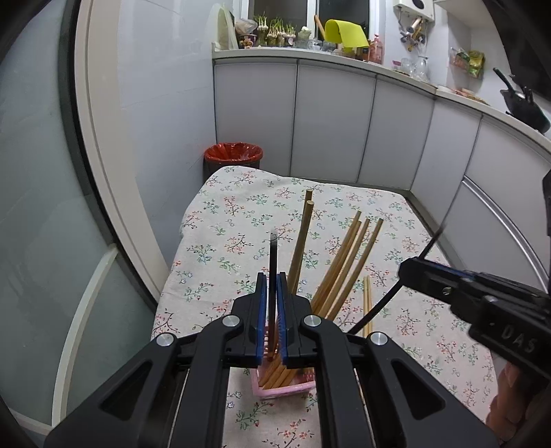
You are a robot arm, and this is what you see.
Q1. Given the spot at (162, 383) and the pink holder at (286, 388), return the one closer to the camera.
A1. The spot at (162, 383)

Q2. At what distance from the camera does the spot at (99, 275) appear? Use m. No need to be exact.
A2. 0.18m

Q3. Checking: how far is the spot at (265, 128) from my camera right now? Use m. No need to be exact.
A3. 0.97m

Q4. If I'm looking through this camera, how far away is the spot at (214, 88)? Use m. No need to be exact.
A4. 0.83m

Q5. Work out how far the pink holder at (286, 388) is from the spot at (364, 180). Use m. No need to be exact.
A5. 1.19m

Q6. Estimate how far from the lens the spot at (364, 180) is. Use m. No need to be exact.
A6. 1.13m

